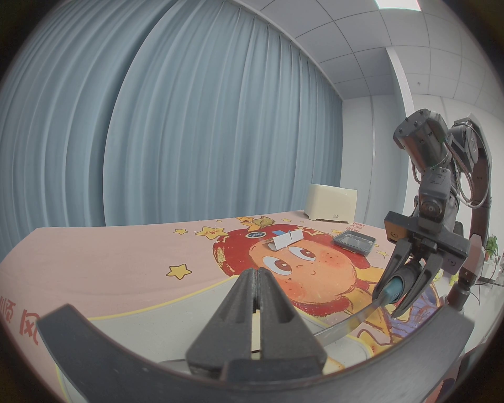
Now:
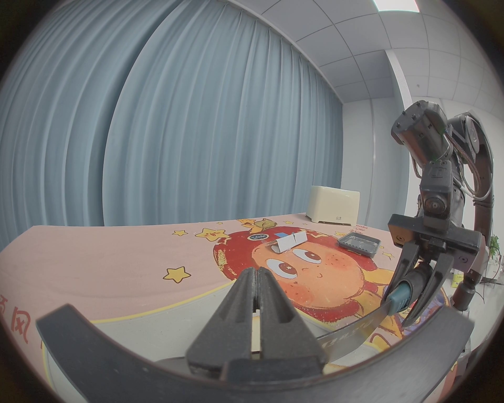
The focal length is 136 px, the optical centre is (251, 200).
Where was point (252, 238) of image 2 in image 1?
[250, 235]
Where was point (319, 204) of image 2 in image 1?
[317, 202]
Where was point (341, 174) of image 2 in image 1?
[340, 170]
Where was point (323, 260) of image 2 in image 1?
[318, 257]
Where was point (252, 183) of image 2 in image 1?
[251, 180]
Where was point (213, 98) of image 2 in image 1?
[211, 96]
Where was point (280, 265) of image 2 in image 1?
[276, 262]
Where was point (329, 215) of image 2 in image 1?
[326, 213]
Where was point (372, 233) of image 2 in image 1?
[368, 231]
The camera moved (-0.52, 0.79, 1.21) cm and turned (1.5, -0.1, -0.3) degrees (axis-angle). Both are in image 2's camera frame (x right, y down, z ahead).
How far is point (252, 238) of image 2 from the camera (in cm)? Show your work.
Same point in image 1: (250, 235)
Lens distortion: small
With the camera's turn undone = (250, 235) rotated by (-1.5, 0.1, 0.3) degrees = (250, 239)
Parallax in x = 250 − 252 = -2 px, too small to triangulate
Depth ≈ 34.0 cm
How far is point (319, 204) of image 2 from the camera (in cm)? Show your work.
Same point in image 1: (317, 202)
Lens distortion: too large to triangulate
Depth ≈ 54.9 cm
